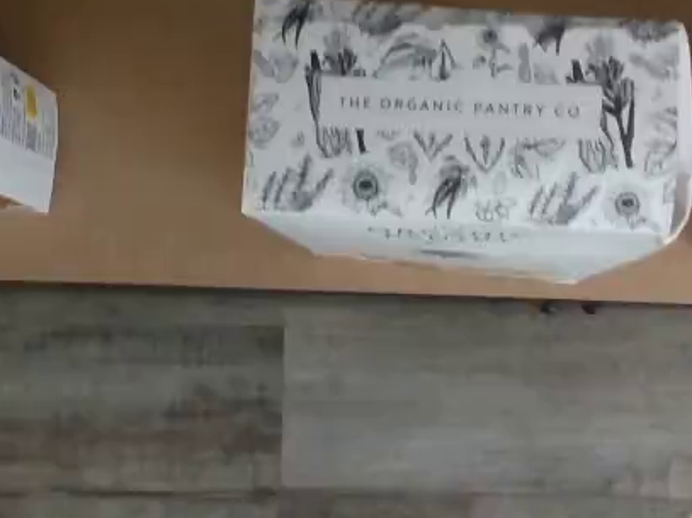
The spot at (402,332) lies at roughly 0.536 m from the camera.
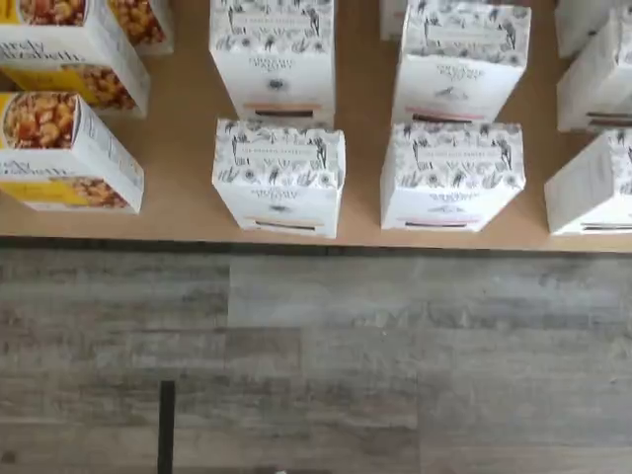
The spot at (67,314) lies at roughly 0.787 m from the camera.
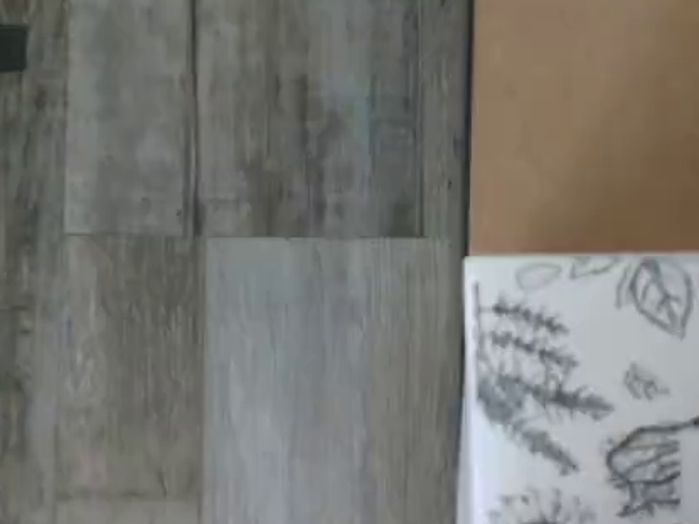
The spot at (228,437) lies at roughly 0.383 m from the camera.
